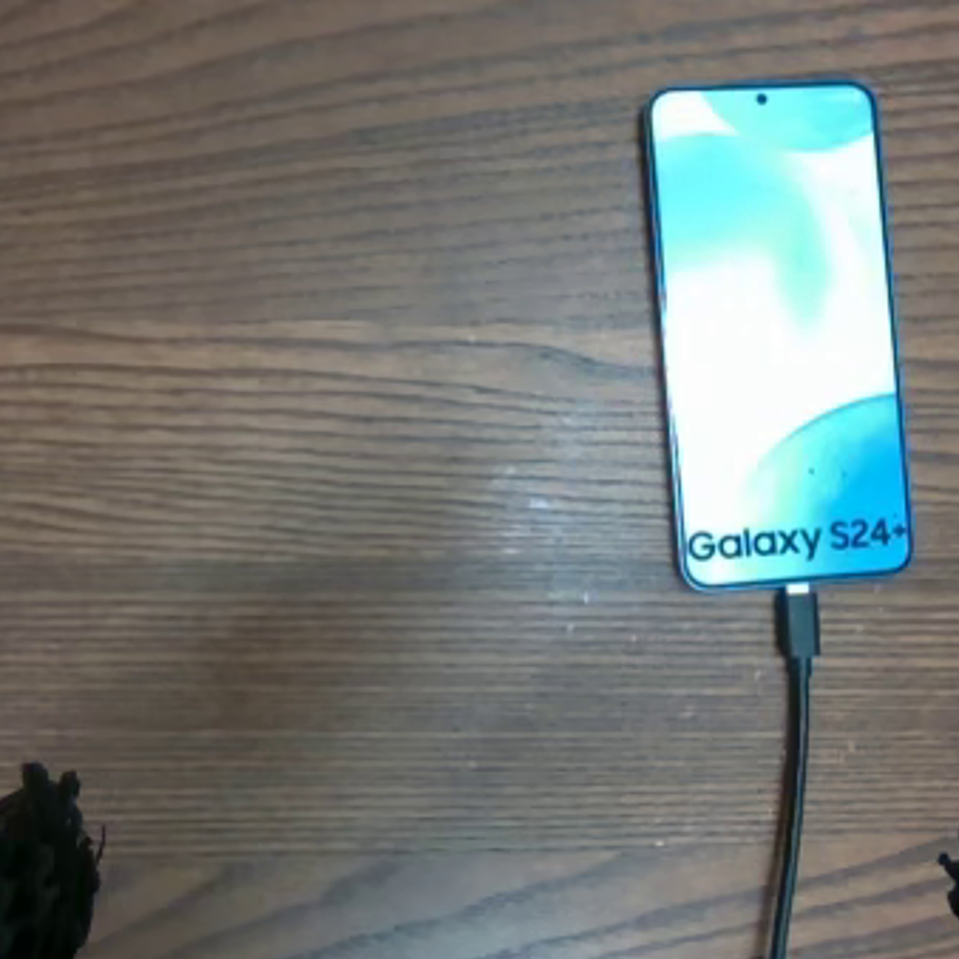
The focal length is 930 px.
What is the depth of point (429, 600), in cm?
28.5
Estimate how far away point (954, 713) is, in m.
0.299
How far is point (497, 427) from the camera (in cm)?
28.8
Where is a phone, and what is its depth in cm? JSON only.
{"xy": [781, 336], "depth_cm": 28.9}
